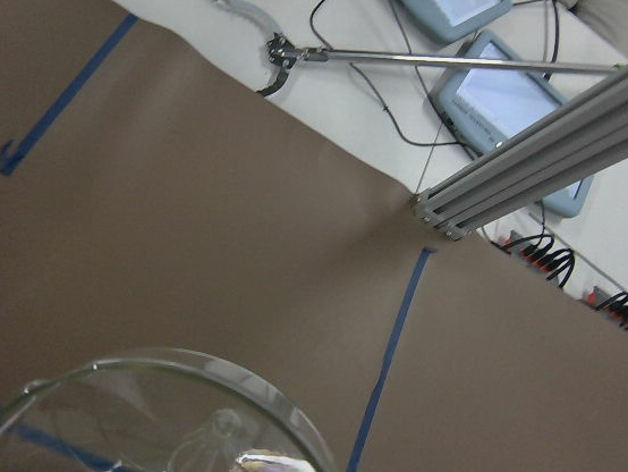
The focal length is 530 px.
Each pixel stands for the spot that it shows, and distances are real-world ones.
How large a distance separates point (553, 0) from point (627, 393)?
78.6 cm

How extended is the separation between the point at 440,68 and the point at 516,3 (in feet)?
0.95

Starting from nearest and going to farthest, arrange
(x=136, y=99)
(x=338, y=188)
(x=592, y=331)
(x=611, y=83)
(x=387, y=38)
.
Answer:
(x=611, y=83)
(x=136, y=99)
(x=338, y=188)
(x=592, y=331)
(x=387, y=38)

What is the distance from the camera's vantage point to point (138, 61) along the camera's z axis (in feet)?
1.75

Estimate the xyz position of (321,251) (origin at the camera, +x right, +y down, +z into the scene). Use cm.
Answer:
(0.8, 1.6, 54.9)

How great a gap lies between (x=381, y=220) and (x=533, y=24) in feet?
2.18

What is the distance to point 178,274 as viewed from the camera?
1.582 ft

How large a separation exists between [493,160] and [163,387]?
1.296 feet

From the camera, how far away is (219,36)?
2.314 ft

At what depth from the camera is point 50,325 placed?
42.7 cm

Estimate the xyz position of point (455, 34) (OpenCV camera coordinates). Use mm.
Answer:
(226, -322, 856)

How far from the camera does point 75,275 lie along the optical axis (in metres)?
0.45

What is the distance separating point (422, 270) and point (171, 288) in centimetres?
27.7

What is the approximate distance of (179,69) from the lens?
548mm

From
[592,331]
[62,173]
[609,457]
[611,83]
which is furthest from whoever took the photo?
[592,331]

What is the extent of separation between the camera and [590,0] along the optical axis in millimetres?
1556

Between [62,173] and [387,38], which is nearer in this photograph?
[62,173]

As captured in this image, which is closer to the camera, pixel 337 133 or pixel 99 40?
pixel 99 40

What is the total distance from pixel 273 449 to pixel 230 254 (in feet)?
1.08

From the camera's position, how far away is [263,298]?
0.51 meters

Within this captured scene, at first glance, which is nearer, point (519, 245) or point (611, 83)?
point (611, 83)

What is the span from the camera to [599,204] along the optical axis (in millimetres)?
902

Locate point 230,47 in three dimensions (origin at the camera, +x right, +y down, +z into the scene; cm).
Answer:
(-11.1, -25.1, 70.8)
